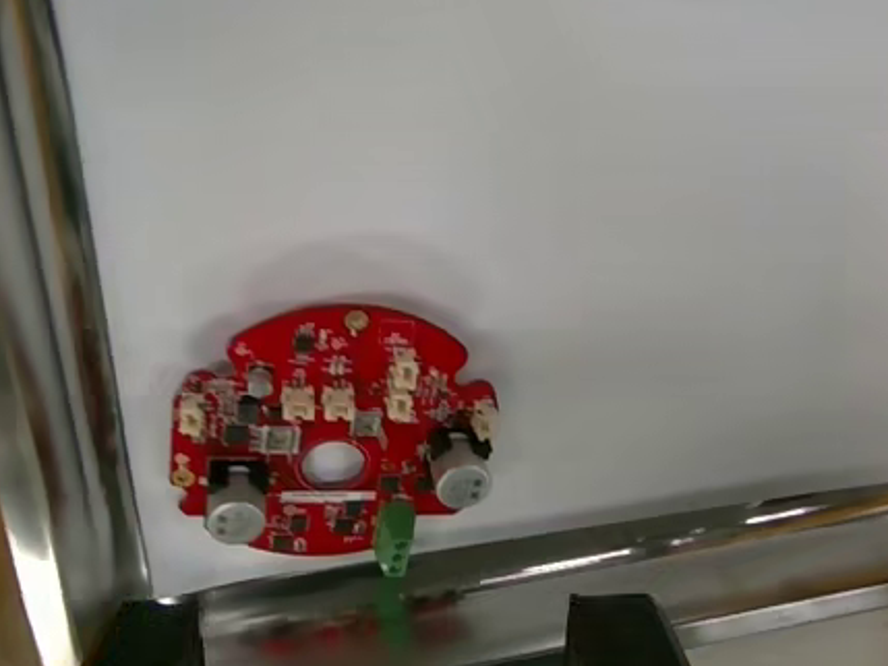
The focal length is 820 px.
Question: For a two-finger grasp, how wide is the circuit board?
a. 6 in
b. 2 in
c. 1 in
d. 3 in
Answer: d

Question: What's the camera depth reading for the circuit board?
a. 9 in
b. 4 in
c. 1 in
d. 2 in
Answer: a

